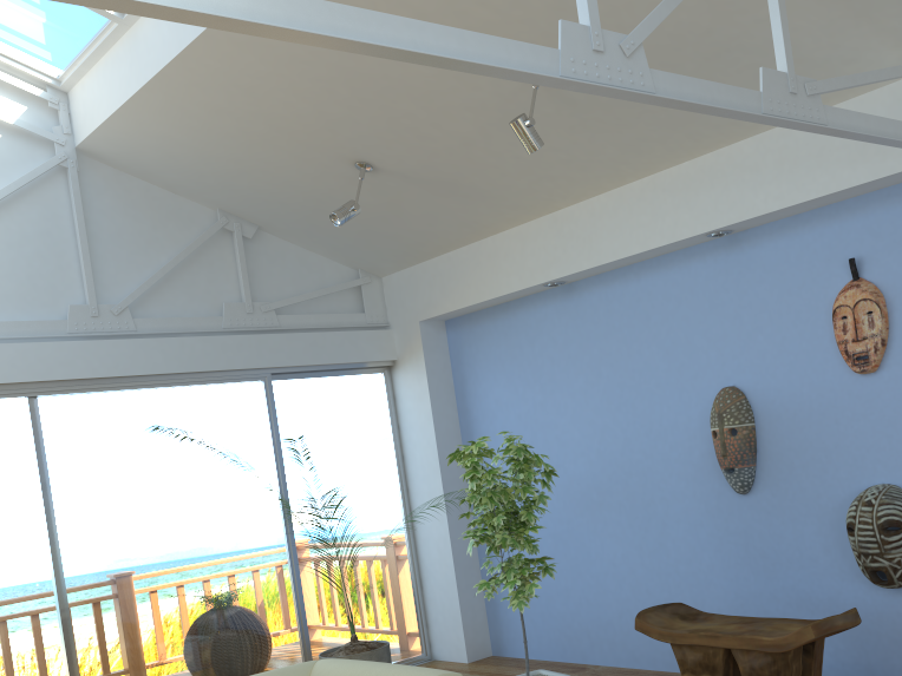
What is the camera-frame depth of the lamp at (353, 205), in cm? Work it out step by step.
Edges: (369, 163), (337, 227)
True size parallel to the image plane ≈ 36.7 cm
Size in pixels = √((369 − 337)² + (227 − 163)²) = 72 px
Focal length ≈ 1050 px
Distance from the camera = focal length × true size / size in pixels = 1050 × 36.7 / 72 = 535.2 cm
